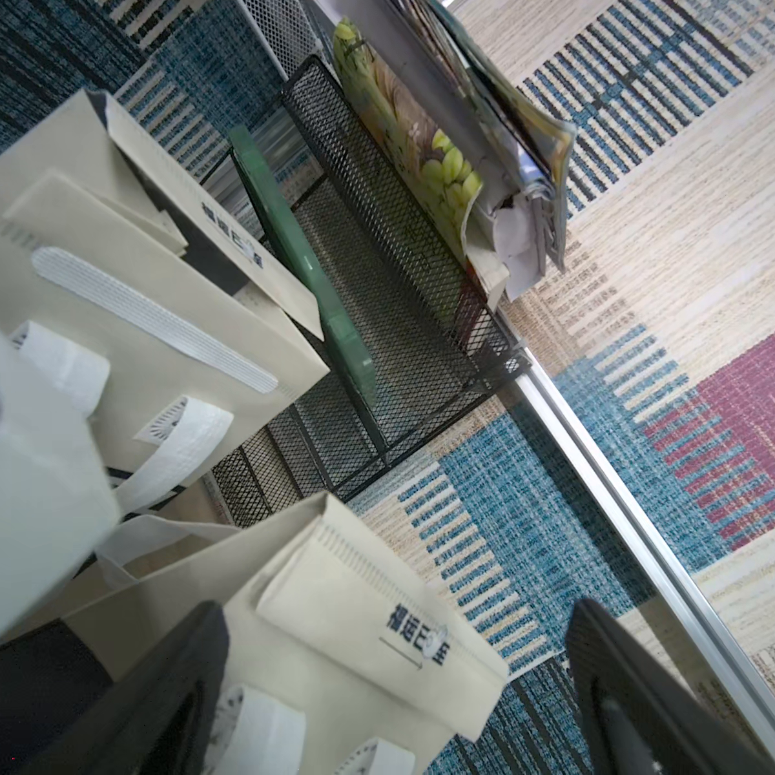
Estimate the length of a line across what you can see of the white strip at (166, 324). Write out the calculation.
True size ≈ 9.3 cm
Edges: (34, 252), (277, 385)
Size in pixels = √((277 − 34)² + (385 − 252)²) = 277 px
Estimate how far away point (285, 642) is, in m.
0.109
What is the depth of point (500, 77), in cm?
23.8
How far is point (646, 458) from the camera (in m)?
0.429
